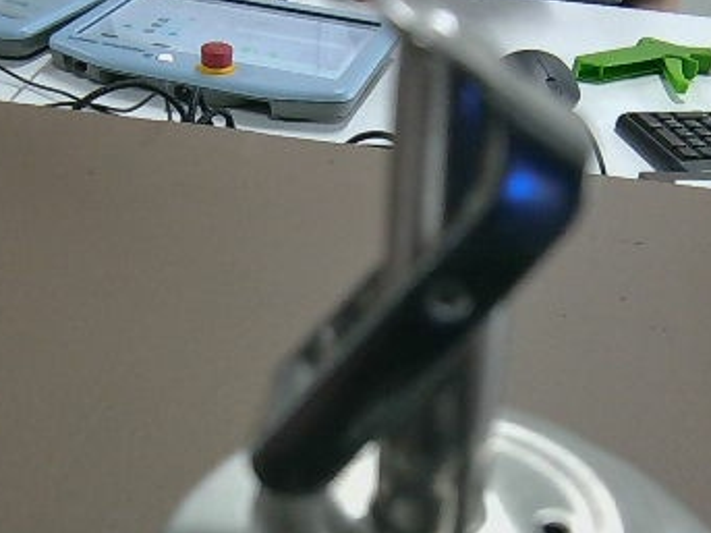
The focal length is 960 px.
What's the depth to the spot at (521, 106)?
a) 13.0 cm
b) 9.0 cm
a

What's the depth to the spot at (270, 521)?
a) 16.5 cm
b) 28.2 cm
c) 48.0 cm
a

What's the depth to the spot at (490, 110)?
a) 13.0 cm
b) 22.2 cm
a

